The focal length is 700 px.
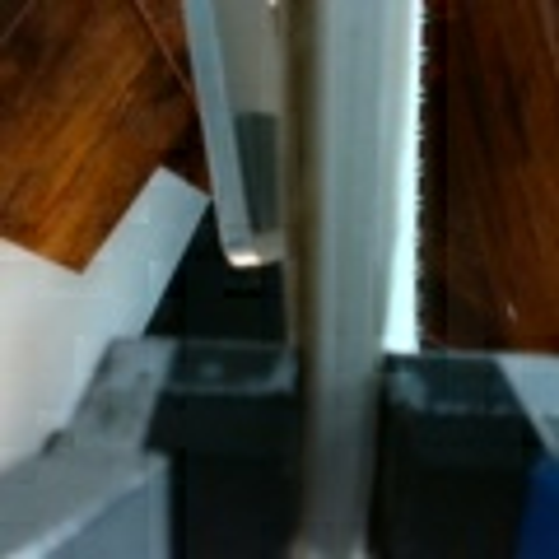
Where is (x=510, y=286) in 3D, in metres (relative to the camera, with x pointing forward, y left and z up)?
(0.308, -0.090, 0.007)

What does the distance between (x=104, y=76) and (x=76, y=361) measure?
23.4 centimetres

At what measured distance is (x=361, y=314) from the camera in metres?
0.062

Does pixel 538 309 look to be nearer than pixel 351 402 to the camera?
No

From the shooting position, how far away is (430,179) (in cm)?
34.9

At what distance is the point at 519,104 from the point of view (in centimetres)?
25.2

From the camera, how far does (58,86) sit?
267 mm

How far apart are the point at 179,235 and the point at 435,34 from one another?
0.861ft

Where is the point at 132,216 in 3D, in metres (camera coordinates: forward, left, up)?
(0.427, 0.102, 0.051)

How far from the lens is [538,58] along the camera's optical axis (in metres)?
0.228

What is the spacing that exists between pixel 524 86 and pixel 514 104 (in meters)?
0.012

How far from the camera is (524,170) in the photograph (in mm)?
262

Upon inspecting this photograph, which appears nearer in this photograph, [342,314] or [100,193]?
[342,314]

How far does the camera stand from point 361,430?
0.067 meters

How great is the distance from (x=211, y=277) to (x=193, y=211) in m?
0.077

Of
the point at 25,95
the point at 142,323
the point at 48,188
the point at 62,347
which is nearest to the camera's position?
the point at 25,95

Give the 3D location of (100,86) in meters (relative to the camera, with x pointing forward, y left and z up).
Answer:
(0.292, 0.083, 0.088)

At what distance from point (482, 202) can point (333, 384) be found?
0.870 ft

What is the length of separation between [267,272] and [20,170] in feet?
1.053

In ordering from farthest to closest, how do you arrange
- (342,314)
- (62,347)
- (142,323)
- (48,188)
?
(142,323) → (62,347) → (48,188) → (342,314)

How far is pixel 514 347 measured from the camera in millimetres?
322

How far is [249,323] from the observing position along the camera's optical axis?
23.66 inches

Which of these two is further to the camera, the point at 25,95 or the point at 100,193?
the point at 100,193
